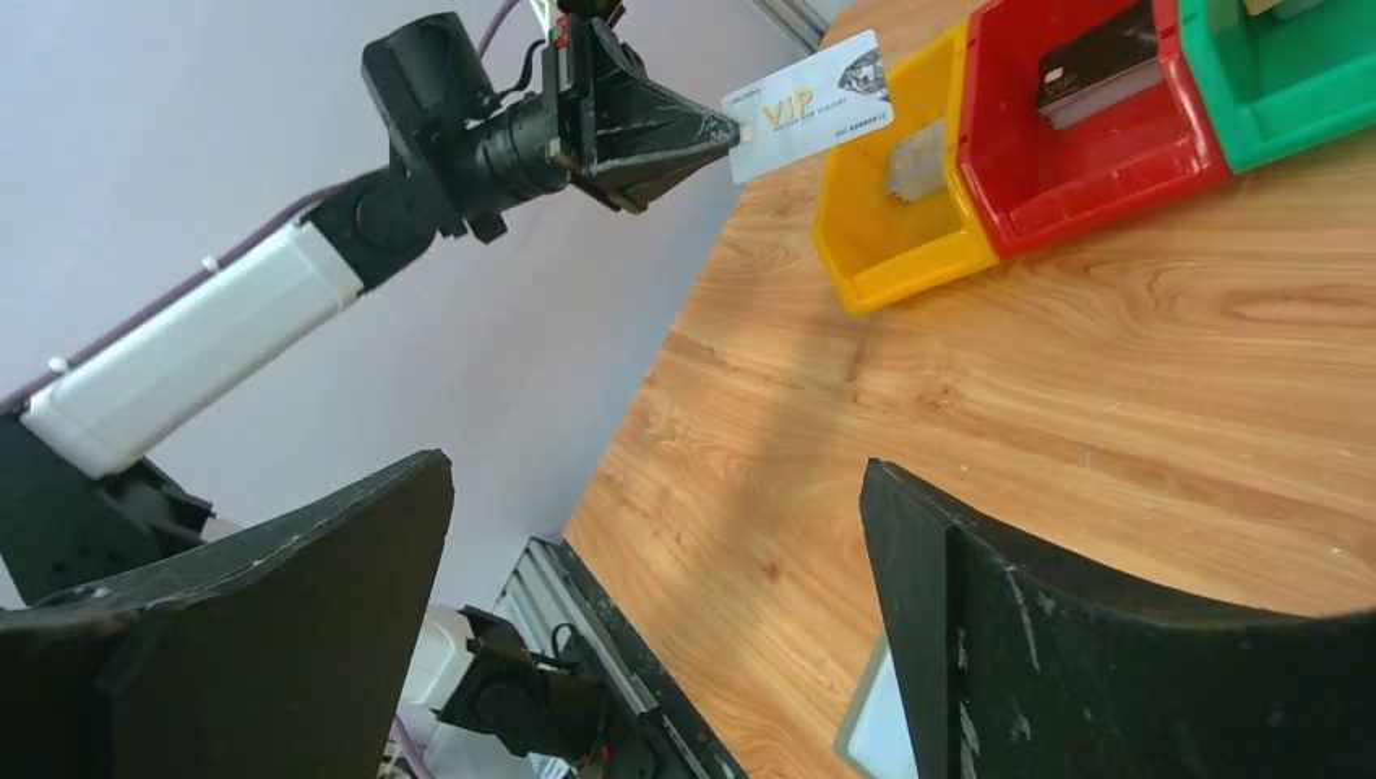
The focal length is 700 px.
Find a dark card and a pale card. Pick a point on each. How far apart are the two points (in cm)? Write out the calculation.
Dark card: at (1099, 65), depth ~ 44.0 cm
Pale card: at (917, 163), depth ~ 54.9 cm
Gap across the image ~ 8.4 cm
Depth gap = 54.9 - 44.0 = 10.9 cm
Total distance = sqrt(gap across the image**2 + depth gap**2) = sqrt(8.4**2 + 10.9**2) = 13.8 cm
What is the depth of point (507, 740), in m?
0.516
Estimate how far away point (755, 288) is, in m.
0.706
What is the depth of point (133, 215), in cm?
62.8
